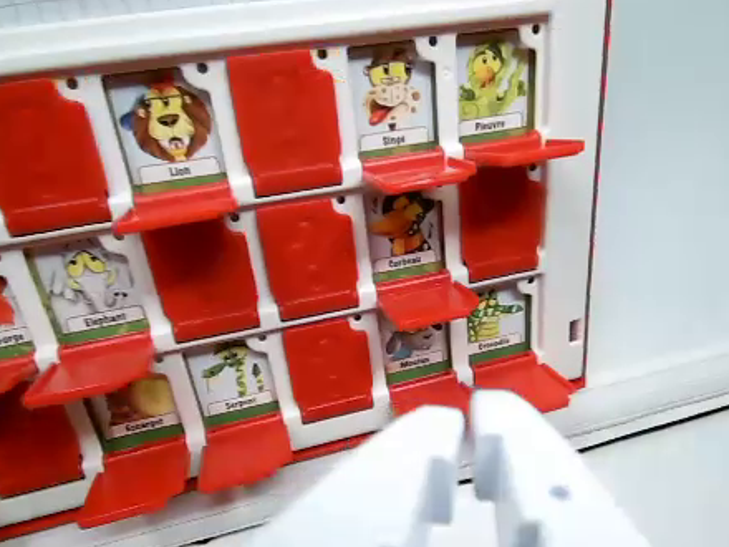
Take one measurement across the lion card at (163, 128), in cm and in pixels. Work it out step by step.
True size ~ 2.5 cm
Edges: (120, 138), (213, 117)
Apparent size = sqrt((213 - 120)**2 + (138 - 117)**2) = 95 px
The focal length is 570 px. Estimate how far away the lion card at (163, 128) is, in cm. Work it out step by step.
Depth = focal length * true size / apparent size = 570 * 2.5 / 95 = 15.0 cm
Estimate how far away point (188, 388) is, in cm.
18.6
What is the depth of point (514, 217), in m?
0.19
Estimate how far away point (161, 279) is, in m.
0.17
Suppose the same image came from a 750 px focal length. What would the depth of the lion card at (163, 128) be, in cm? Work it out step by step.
Depth = focal length * true size / apparent size = 750 * 2.5 / 95 = 19.7 cm
